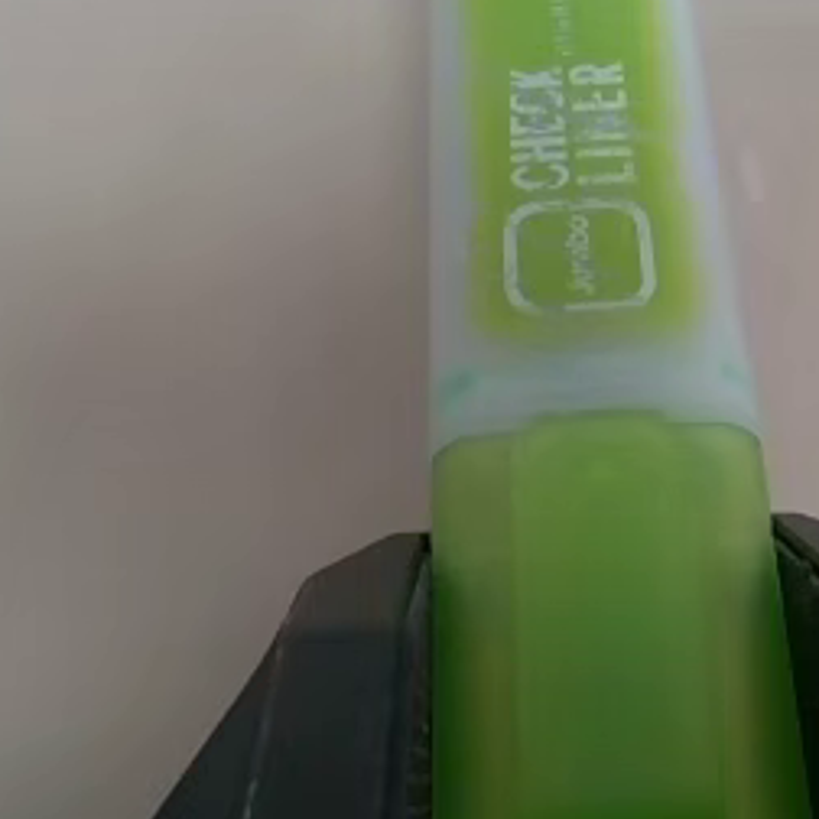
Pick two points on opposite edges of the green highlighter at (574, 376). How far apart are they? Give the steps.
Physical size ≈ 2.3 cm
Endpoints: (433, 380), (748, 372)
Size in the image = √((748 - 433)² + (380 - 372)²) = 315 px
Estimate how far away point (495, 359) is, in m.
0.09
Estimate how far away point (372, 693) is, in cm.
6.9
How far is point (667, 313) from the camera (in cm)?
9.5
